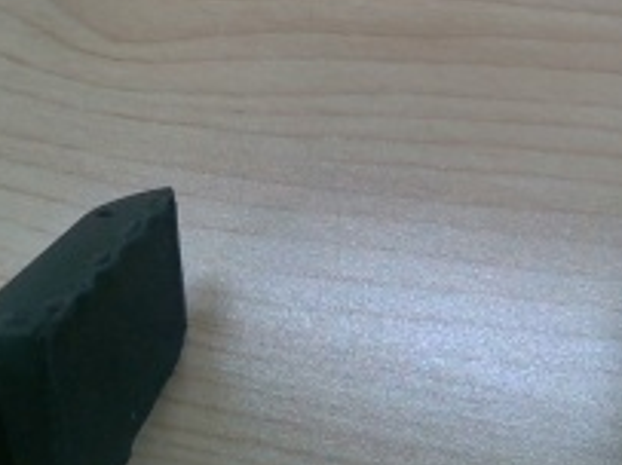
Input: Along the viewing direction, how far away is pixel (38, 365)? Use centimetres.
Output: 6.5
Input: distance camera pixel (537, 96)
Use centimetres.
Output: 12.1
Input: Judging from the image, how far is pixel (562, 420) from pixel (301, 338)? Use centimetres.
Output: 4.1
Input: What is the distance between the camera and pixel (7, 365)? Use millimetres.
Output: 65
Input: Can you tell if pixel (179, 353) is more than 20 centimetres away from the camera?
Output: Nope
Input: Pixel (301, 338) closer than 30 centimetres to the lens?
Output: Yep
